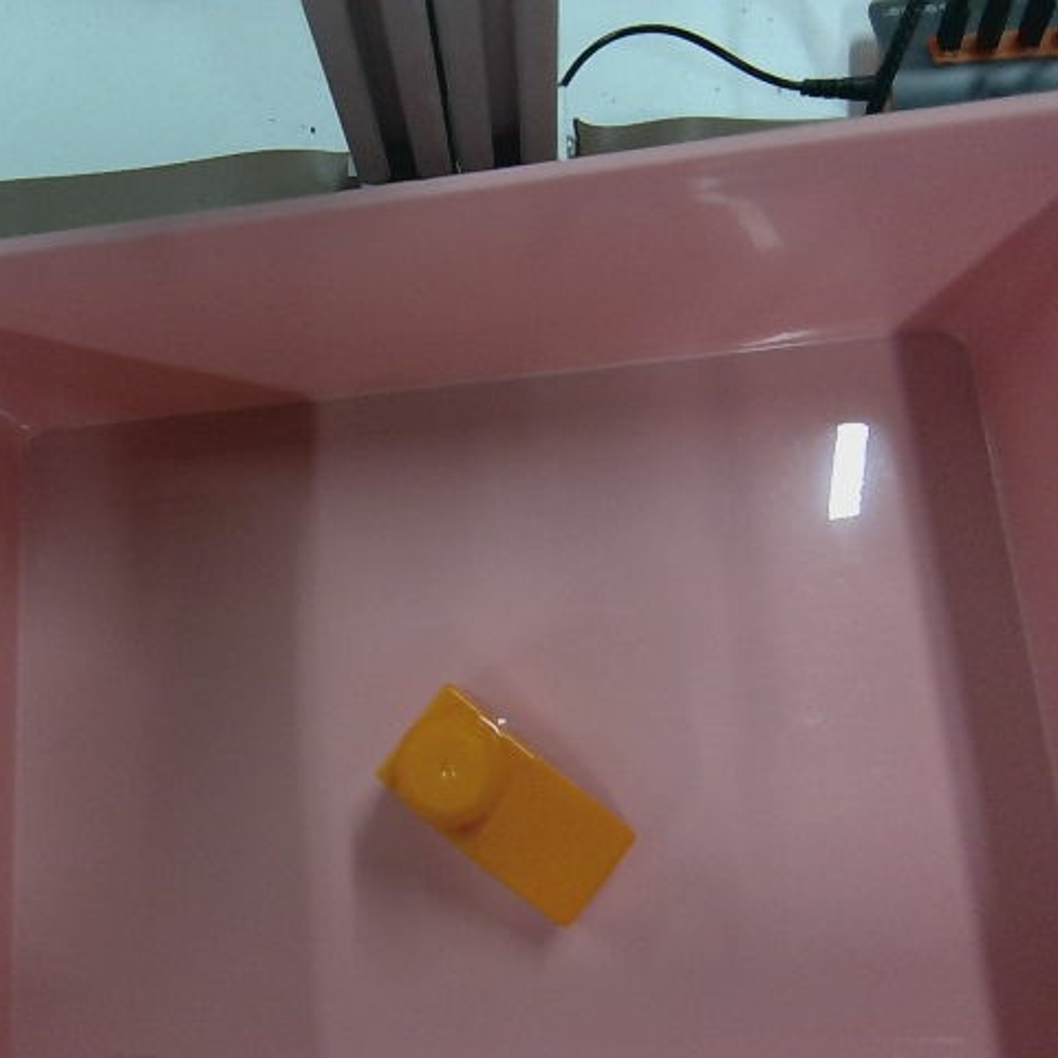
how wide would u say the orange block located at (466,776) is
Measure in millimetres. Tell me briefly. Around 30 millimetres, I'd say.
